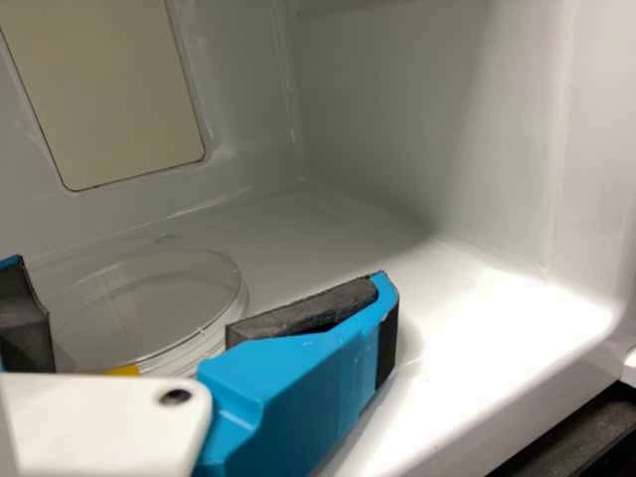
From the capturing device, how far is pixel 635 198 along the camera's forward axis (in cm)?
14.1

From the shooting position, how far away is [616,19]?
0.13 meters
